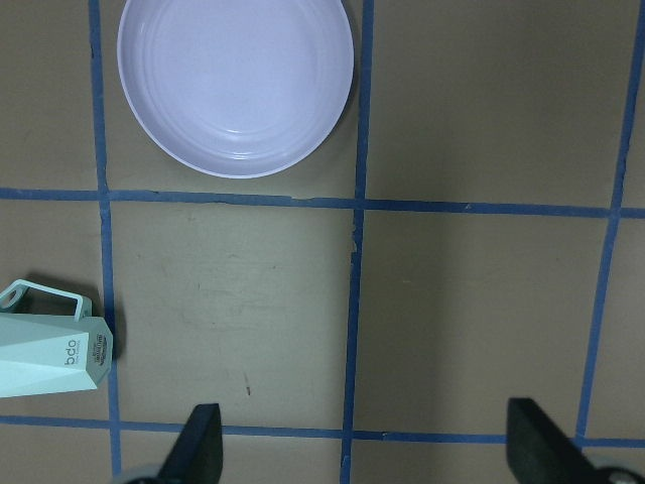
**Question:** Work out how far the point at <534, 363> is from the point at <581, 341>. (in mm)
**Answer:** 50

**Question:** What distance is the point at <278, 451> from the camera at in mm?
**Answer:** 490

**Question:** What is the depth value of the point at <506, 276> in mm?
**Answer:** 453

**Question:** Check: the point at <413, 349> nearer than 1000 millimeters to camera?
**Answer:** Yep

